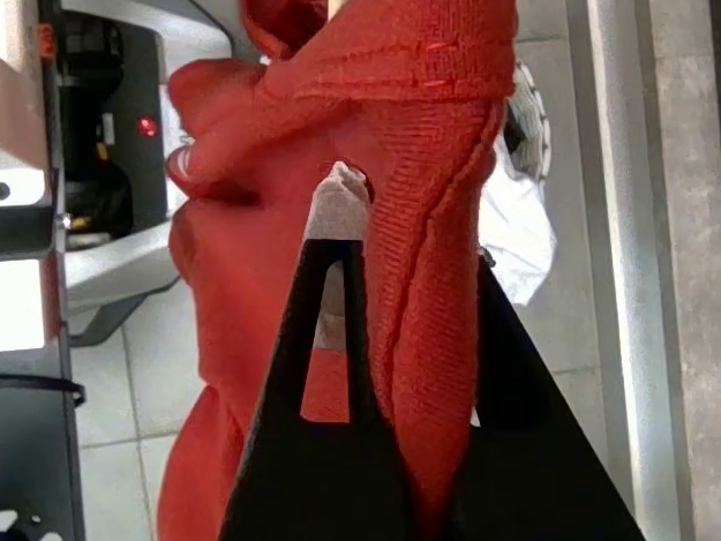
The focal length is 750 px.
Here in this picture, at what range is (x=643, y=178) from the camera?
3.864 ft

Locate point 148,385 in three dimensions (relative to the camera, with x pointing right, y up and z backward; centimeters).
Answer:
(-35.5, -19.1, -124.8)

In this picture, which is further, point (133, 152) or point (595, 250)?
point (595, 250)

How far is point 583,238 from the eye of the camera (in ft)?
4.50

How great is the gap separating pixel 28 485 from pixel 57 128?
0.713ft

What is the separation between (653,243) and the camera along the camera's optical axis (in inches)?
46.14

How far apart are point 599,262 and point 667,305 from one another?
8.66 inches

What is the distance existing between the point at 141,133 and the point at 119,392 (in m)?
0.47

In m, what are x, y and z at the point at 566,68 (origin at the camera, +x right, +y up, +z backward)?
(0.364, 0.358, -1.330)

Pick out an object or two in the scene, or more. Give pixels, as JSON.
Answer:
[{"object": "garment", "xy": [408, 129]}]

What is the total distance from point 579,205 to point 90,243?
84.1 cm

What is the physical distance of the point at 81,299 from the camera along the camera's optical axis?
999 millimetres

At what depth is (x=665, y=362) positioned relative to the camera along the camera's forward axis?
3.962 feet

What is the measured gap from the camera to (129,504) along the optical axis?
4.133 ft

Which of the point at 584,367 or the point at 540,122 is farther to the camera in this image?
the point at 584,367

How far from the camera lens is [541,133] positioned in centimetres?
99.2

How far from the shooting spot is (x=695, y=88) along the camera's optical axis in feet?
3.60
